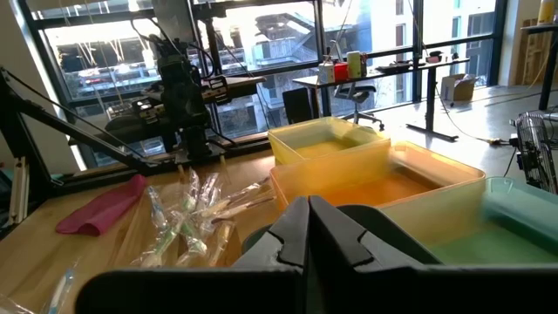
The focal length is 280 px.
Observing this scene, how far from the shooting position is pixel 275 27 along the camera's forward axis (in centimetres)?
356.5

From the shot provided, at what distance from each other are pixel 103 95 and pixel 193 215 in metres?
3.430

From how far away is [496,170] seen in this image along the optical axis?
2.236 meters

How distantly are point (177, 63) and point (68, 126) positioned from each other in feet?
0.994

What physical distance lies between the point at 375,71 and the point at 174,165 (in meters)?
2.372

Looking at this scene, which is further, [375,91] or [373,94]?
[373,94]

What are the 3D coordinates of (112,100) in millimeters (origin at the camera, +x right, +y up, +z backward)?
(-1975, 641, -3216)

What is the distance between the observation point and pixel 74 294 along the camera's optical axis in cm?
33.9

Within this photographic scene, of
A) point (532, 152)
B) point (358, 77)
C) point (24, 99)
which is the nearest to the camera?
point (24, 99)

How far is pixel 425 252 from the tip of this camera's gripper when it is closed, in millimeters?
166

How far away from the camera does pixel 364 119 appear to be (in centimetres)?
393.1

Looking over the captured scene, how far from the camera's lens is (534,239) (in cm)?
32.0

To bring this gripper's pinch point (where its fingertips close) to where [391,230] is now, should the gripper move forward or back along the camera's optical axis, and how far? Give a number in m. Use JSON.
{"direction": "forward", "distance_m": 0.160}

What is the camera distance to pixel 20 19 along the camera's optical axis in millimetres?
2476

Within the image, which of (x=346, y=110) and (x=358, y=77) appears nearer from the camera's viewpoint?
(x=358, y=77)

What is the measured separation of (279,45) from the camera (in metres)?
3.627

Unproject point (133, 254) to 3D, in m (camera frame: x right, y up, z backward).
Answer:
(-0.218, -0.141, -0.404)

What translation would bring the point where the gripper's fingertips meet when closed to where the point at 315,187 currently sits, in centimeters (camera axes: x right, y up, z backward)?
(4.4, -3.7, -40.4)

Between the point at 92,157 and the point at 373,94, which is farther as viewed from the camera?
the point at 373,94

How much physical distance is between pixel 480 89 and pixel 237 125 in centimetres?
425.4

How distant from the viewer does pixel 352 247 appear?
0.214ft

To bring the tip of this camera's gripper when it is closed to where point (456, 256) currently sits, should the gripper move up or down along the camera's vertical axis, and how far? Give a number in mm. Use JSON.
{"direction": "down", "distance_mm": 96}

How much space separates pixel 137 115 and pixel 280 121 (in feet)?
9.381

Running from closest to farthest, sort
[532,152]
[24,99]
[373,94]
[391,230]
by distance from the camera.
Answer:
1. [391,230]
2. [24,99]
3. [532,152]
4. [373,94]

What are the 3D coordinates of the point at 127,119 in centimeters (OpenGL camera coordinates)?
(-56.9, 13.6, -101.5)

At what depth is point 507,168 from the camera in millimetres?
2195

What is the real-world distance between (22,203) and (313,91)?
8.861ft
